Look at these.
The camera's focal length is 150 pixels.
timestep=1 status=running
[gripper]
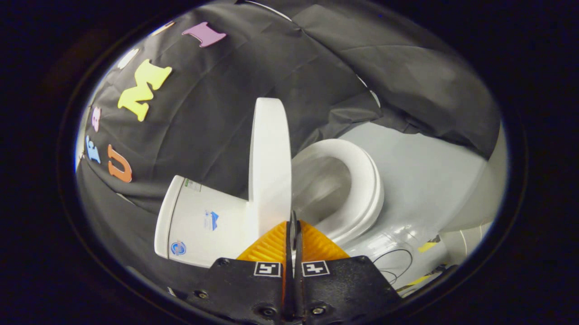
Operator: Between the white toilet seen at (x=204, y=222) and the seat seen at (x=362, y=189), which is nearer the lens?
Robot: seat
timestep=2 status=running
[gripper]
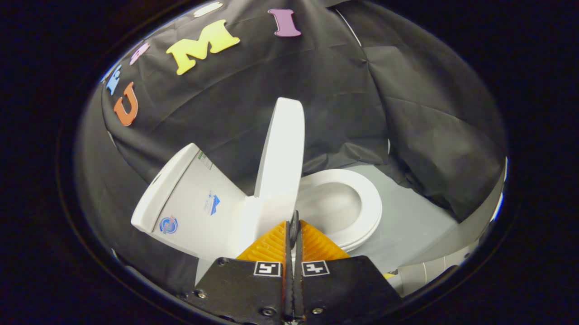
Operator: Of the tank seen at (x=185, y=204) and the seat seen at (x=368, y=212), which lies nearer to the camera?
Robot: tank
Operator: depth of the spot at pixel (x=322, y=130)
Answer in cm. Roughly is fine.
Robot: 96
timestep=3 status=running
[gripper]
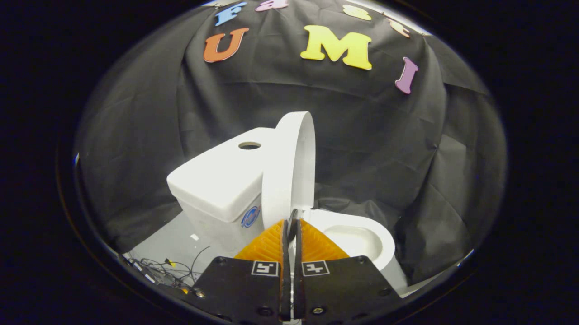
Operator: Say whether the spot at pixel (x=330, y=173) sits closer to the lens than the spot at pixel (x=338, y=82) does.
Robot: No
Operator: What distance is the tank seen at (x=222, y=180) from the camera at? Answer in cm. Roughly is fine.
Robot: 17
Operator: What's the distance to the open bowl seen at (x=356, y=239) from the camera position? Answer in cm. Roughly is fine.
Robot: 53
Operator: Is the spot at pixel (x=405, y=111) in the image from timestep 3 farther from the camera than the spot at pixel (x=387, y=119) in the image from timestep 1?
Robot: No
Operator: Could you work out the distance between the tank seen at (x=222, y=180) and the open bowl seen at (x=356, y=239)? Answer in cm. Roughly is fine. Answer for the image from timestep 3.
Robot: 63
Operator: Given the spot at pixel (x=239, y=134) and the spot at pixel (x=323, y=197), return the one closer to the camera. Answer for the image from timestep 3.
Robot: spot at pixel (x=239, y=134)
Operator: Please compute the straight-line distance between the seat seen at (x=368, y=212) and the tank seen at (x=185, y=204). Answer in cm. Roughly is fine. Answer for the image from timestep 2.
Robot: 51
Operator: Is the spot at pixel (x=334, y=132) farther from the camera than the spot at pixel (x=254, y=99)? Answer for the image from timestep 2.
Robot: Yes
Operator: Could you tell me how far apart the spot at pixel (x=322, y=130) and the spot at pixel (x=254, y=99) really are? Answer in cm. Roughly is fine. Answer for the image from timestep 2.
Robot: 50
